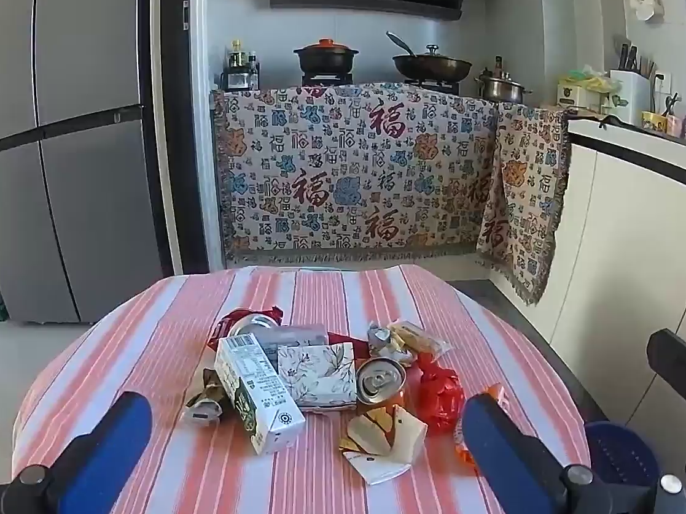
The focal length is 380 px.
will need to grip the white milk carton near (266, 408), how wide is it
~5.1 centimetres.
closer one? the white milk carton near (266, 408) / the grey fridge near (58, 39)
The white milk carton.
